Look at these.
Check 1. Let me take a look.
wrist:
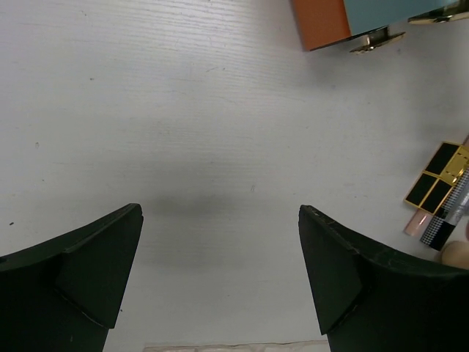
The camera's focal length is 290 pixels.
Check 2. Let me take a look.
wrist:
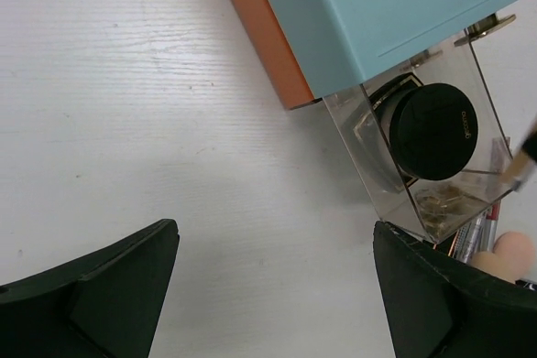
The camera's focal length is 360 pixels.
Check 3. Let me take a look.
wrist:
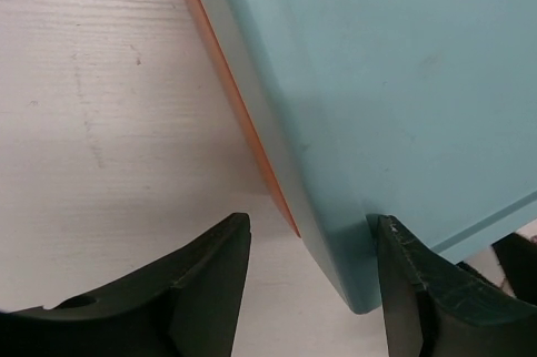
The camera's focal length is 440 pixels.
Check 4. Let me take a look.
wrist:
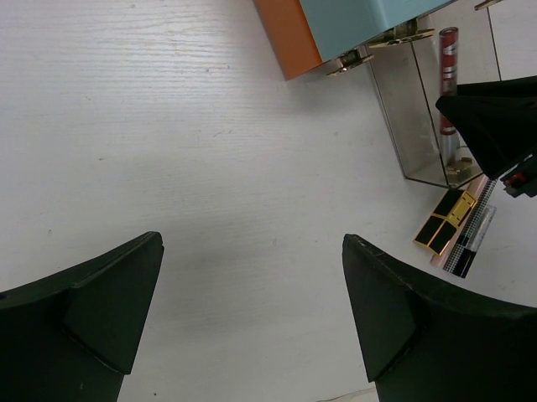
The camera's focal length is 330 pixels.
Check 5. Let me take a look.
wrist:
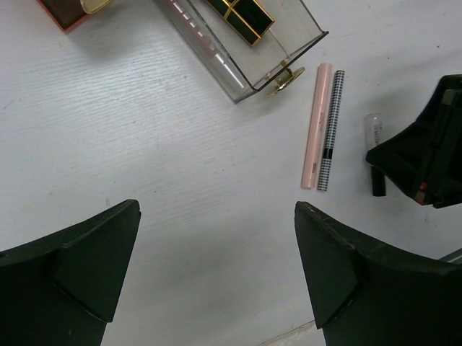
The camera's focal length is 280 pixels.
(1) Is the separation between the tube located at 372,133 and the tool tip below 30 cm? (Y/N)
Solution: Y
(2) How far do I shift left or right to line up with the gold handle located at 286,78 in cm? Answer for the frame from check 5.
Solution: right 5.9 cm
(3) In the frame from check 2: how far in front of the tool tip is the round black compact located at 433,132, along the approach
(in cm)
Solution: roughly 9.0 cm
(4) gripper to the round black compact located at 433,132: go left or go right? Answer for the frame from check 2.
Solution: right
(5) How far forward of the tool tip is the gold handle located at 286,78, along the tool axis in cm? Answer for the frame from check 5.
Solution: roughly 14.4 cm
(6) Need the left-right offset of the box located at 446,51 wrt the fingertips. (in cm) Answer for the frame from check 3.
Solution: right 4.3 cm
